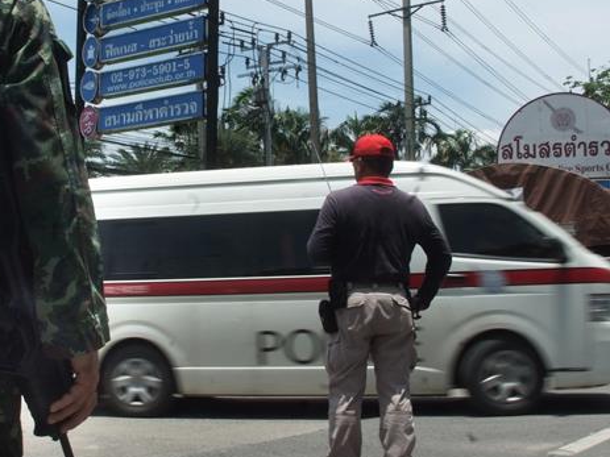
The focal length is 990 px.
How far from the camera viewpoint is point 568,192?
1476 centimetres

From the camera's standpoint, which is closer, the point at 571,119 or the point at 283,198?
the point at 283,198

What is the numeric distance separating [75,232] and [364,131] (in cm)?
3483

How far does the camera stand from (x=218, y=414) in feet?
28.6

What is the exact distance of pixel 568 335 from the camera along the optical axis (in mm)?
8199

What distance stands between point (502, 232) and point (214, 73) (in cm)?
611

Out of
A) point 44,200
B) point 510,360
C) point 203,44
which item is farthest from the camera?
point 203,44

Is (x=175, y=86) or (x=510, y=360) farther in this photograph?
(x=175, y=86)

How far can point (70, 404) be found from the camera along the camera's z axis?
79.9 inches

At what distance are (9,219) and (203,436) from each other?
18.0 ft

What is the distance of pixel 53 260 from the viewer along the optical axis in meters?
1.95

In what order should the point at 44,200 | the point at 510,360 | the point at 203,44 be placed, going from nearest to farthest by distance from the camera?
1. the point at 44,200
2. the point at 510,360
3. the point at 203,44

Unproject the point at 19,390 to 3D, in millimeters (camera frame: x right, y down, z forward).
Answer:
(-590, 335, 2015)

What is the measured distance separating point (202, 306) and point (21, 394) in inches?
262

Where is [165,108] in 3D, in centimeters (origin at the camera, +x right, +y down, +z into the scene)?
(-202, -174, 1418)

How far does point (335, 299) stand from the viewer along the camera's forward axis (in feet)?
16.0

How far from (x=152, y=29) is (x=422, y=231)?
10.1 meters

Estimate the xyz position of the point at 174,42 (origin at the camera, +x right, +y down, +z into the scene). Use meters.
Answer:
(-1.86, -2.65, 13.94)

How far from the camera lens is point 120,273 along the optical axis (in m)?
8.93

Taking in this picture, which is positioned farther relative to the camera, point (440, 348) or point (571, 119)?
point (571, 119)

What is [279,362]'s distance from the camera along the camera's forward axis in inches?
334

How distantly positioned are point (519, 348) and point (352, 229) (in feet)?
12.7

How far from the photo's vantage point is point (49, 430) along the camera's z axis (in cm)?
202
